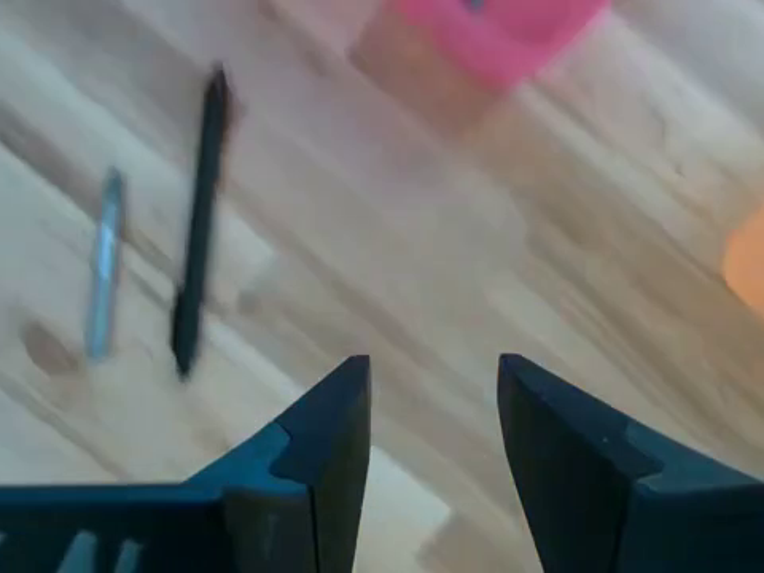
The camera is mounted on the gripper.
Where the pink eraser is the reference, is the grey crayon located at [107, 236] right or left of it in the photo?
a. left
b. right
a. left
Is the grey crayon down or up from the pink eraser, going by the image?
a. up
b. down
b. down
